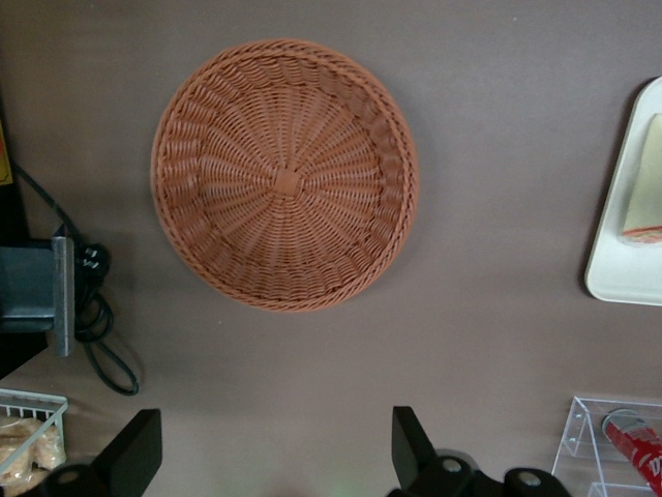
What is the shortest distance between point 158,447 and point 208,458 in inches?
21.96

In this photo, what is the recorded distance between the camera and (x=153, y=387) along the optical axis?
586 mm

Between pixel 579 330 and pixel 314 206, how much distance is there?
0.39 meters

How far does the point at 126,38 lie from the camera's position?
0.45 m

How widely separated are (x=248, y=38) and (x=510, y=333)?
1.599 feet

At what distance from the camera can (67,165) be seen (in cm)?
49.8

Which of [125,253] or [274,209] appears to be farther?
[125,253]

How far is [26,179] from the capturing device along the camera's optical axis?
50.4 cm

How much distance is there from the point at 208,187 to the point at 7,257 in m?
0.25

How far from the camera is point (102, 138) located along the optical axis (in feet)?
1.60

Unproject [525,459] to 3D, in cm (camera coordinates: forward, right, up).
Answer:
(58.8, 28.4, -30.3)

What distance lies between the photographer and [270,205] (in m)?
0.49

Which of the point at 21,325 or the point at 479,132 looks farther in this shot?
the point at 21,325

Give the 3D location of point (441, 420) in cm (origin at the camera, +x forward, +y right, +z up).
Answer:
(57.7, 15.5, -24.1)

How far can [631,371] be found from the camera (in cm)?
54.0

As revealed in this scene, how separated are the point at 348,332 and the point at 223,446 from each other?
273 millimetres

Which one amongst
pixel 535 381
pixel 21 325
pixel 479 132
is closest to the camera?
pixel 479 132

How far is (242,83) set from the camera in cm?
43.3

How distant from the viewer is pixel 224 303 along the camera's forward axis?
54.1 centimetres

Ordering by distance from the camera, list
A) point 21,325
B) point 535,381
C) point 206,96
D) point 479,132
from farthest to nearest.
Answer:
point 535,381 → point 21,325 → point 479,132 → point 206,96

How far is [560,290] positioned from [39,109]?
2.239 feet

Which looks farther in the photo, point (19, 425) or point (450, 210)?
point (19, 425)

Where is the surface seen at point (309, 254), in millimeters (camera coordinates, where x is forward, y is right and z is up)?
(505, -30, -1)
